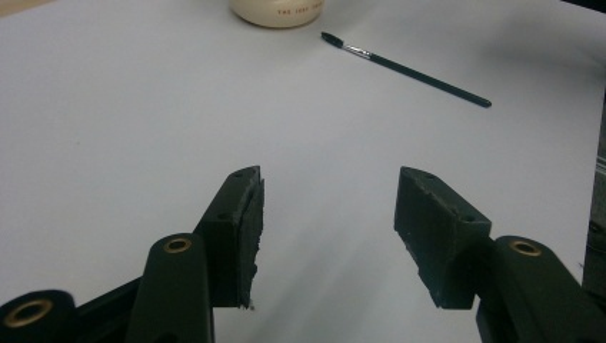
How far apart are the spot at x=539, y=110 and the thin brush located at x=406, y=69 in real space, point to point?
12.0 cm.
Which of the spot at x=523, y=187 or the spot at x=145, y=242 is the shorter distance from the camera?
The spot at x=145, y=242.
Given 18 cm, is the spot at x=479, y=22 nearer the camera than that? Answer yes or no.
No.
Tell me the distance from the viewpoint to the thin brush located at x=406, y=69.
28.8 cm.
distance from camera to the spot at x=326, y=122?
24.2 cm.
What's the distance to the spot at x=450, y=170 from the camera position?
22.2 cm.
What's the depth of the spot at x=496, y=155 in this frame?
23.5 cm.
What depth does the camera see the spot at x=539, y=110 at?
27.1 cm.
